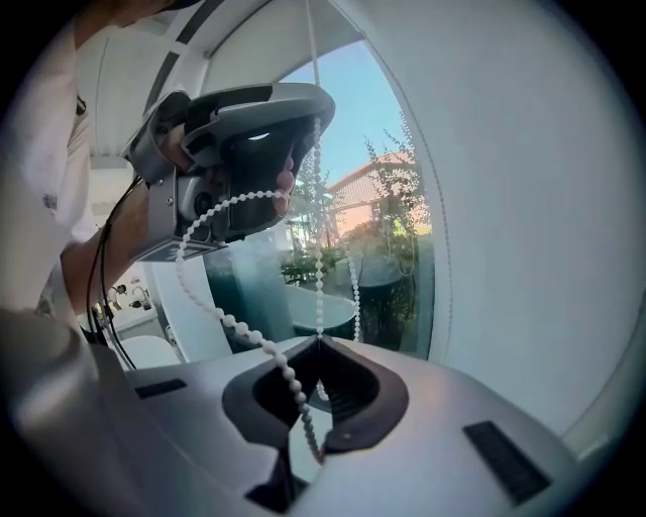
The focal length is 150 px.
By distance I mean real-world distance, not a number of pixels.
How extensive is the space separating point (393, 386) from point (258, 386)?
0.193ft

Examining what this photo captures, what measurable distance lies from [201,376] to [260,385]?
2.8cm

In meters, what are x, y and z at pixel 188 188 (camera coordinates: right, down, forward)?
(-0.099, -0.053, 0.084)

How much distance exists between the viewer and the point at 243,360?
0.06 meters

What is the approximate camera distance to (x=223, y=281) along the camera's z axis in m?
0.89

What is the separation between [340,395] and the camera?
78 millimetres

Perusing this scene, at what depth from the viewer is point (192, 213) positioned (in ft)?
0.30

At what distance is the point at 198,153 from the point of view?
0.09m

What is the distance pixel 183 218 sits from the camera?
0.09 metres

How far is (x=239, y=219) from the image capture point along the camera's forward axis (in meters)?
0.13

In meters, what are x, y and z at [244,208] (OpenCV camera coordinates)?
(-0.071, -0.046, 0.125)

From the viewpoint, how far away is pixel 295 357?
0.252ft

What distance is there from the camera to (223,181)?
109 mm

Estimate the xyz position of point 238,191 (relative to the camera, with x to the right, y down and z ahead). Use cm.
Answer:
(-7.5, -6.1, 11.8)
